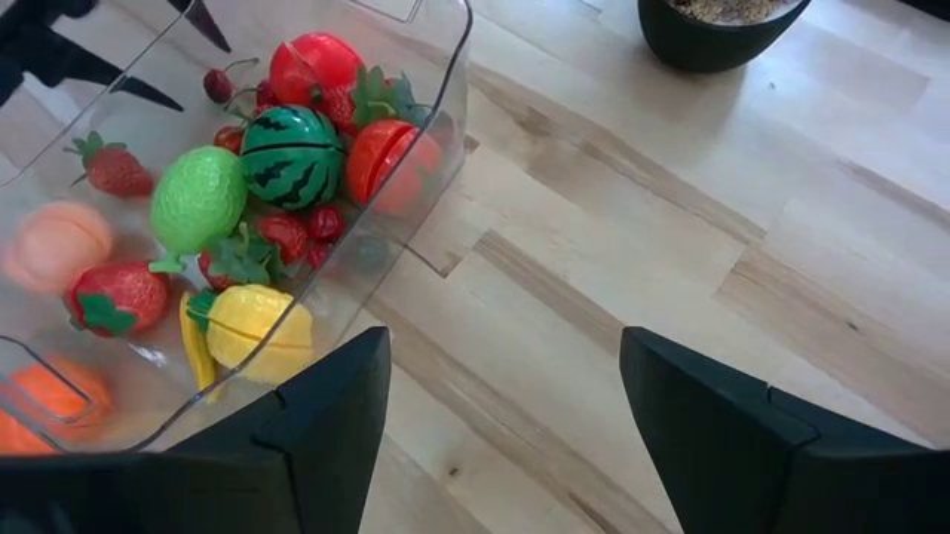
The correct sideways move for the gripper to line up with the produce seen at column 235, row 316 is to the left.
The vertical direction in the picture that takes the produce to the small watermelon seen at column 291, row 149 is up.
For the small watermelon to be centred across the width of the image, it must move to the right.
